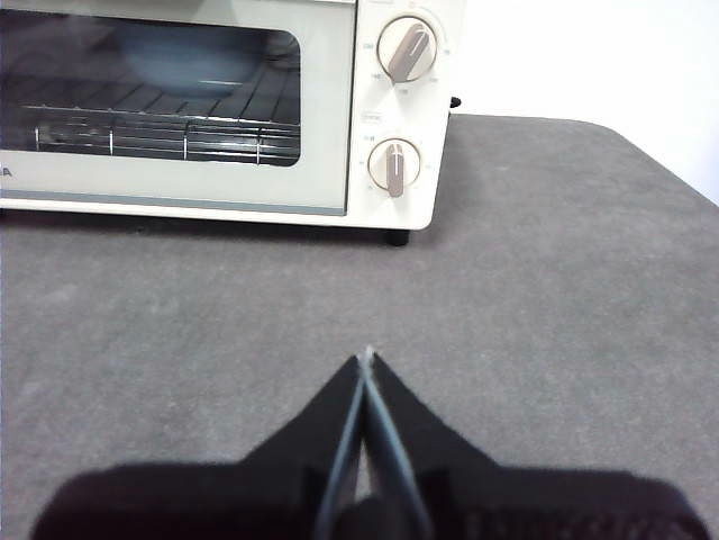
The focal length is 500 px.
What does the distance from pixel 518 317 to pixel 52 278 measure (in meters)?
0.313

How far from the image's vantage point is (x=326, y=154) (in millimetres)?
348

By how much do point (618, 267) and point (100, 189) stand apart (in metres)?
0.402

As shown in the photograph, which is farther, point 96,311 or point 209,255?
point 209,255

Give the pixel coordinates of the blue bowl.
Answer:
[185,62]

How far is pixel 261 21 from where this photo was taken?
0.299 meters

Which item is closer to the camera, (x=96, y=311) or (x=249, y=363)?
(x=249, y=363)

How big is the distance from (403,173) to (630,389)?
0.643ft

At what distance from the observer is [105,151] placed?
346mm

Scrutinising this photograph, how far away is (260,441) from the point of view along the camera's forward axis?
0.813 feet

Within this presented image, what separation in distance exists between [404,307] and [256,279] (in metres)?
0.106

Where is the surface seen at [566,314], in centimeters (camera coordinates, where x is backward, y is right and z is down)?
(-35.8, 14.0, 3.3)

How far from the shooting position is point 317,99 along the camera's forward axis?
0.327 m

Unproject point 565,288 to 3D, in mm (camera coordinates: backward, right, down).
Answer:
(-386, 150, 15)

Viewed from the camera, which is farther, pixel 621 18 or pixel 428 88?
pixel 621 18

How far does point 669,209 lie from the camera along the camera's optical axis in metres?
0.526

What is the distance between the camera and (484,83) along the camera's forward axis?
73.6 centimetres

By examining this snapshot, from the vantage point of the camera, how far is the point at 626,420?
11.14 inches
